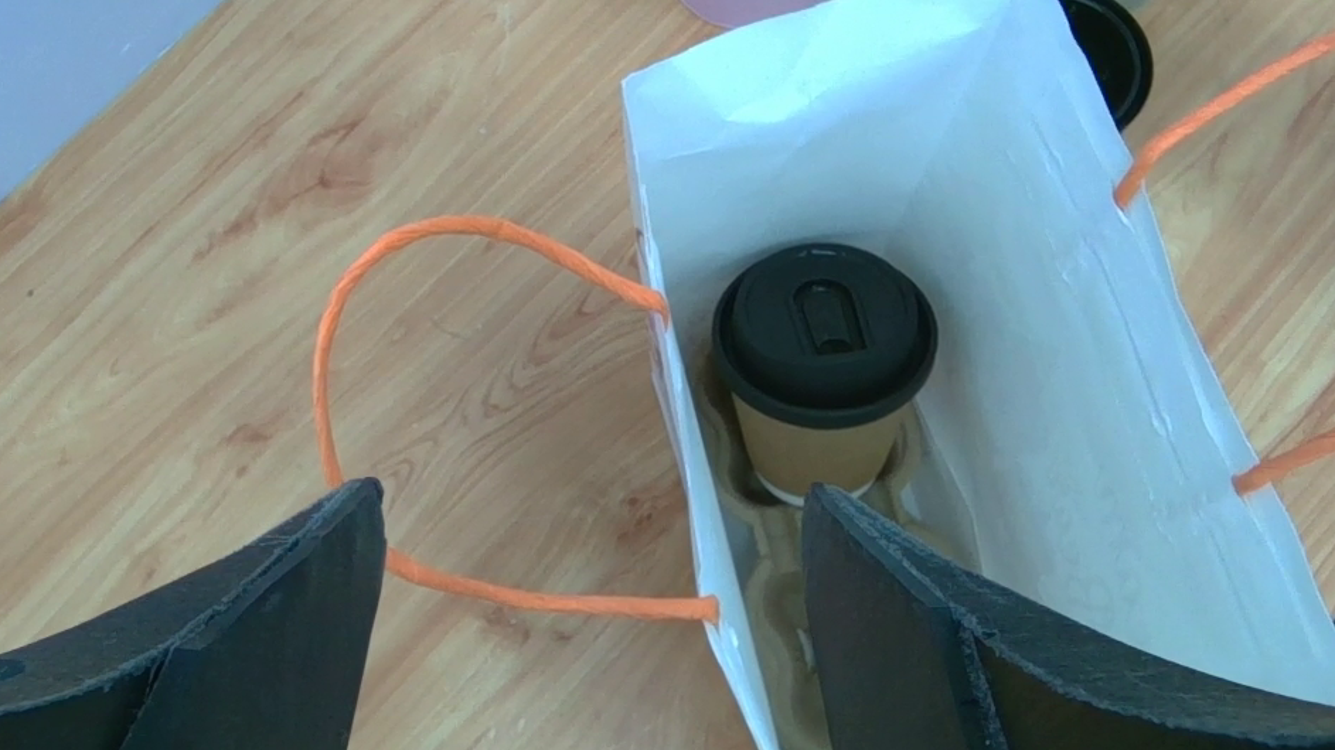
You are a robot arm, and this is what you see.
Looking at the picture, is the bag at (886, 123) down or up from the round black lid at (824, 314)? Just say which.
up
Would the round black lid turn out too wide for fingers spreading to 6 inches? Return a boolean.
false
